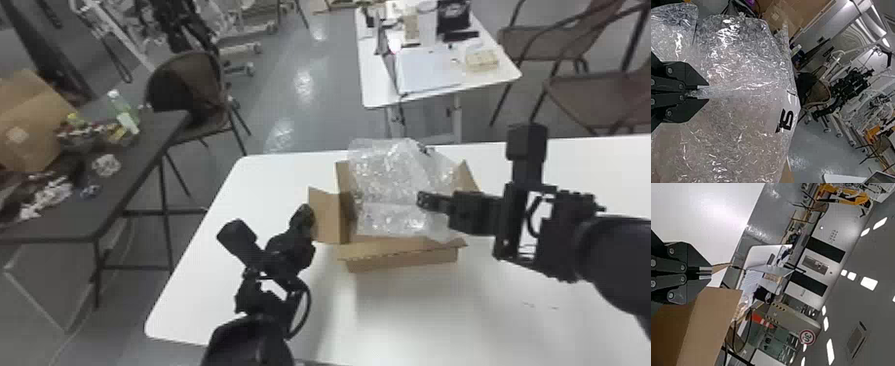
(1) How far off is the spot at 785,350 from whoever took this picture in m? No need to be exact. Just the number.
Solution: 11.9
(2) How far off is the spot at 849,294 from whoever took this picture in m? No need to be exact. Just the number.
Solution: 6.2
(3) How far off is the spot at 854,333 from whoever took this picture in m? No need to be exact. Just the number.
Solution: 4.1
